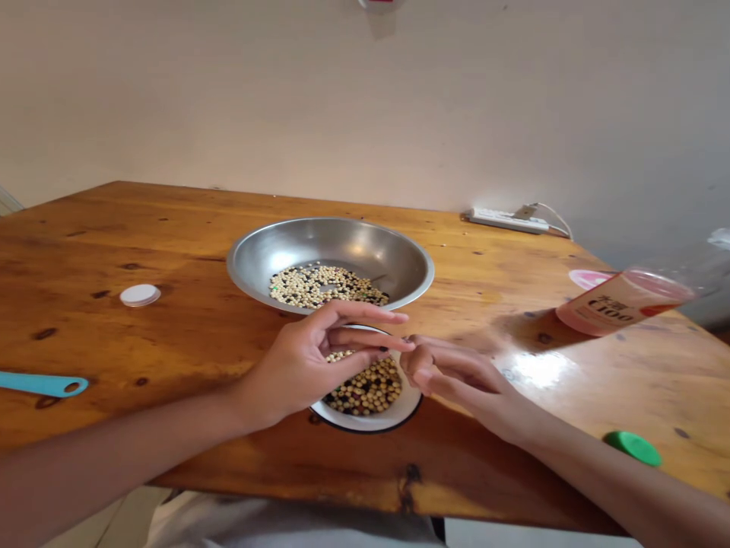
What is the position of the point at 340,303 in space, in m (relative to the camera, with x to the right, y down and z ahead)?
(-0.018, 0.027, 0.165)

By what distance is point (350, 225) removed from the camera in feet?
1.090

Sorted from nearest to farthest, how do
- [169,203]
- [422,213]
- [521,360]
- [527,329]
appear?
[521,360] < [527,329] < [169,203] < [422,213]

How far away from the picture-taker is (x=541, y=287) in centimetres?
45.1

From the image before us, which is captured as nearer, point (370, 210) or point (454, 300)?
point (454, 300)

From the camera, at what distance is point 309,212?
22.27 inches

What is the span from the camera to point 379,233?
335mm

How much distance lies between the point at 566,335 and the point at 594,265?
0.973 ft

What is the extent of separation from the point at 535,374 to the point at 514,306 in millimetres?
132

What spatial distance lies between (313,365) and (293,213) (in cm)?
49.8

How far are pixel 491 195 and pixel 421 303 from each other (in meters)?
0.519

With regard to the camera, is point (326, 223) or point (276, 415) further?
point (326, 223)

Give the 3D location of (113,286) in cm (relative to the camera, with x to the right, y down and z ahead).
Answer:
(-33.8, 2.2, 27.6)

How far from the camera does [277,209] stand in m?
0.548

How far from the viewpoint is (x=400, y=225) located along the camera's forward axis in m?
0.563

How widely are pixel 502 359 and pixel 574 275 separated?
1.053 ft

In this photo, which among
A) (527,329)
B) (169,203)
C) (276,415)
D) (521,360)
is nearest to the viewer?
(276,415)

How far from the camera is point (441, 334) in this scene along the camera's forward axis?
12.42 inches

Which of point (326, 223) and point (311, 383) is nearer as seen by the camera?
point (311, 383)

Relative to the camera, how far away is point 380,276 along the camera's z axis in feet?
1.254

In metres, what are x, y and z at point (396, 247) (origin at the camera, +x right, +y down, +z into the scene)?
(0.042, -0.048, 0.337)

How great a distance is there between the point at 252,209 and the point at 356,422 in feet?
1.822

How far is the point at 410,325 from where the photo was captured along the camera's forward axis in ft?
1.053
